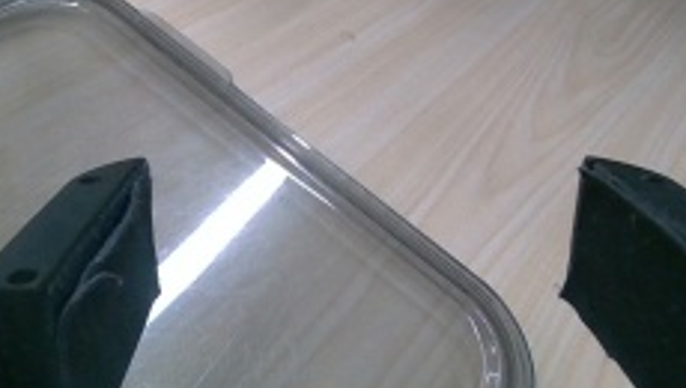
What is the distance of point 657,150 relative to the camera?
27.1cm

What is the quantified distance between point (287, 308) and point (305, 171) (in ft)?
0.160

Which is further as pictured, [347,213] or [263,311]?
[347,213]

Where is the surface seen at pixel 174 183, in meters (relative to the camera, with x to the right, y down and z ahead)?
(-0.049, -0.003, 0.184)

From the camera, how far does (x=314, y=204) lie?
196 mm

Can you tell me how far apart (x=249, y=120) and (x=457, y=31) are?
11.5 centimetres

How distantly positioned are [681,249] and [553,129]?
0.632ft

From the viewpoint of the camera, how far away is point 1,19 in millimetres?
198

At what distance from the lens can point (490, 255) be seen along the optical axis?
0.208m

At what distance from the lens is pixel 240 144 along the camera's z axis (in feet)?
0.657

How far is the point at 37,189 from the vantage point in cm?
16.8

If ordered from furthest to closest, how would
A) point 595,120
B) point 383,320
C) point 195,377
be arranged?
point 595,120 > point 383,320 > point 195,377

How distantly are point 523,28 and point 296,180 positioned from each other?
0.153m

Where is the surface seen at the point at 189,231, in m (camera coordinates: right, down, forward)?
(-0.042, 0.010, 0.176)

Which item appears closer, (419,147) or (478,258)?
(478,258)

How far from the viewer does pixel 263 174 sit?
196 millimetres

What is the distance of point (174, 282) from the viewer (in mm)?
166

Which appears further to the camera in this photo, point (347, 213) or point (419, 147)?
point (419, 147)

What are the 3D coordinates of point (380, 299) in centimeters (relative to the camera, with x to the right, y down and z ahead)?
(1.0, 2.9, 18.3)

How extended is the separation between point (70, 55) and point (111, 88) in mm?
19

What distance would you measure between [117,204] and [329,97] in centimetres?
14.7

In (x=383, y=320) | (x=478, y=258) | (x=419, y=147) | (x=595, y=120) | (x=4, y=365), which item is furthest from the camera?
(x=595, y=120)

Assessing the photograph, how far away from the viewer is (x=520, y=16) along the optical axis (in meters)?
0.301
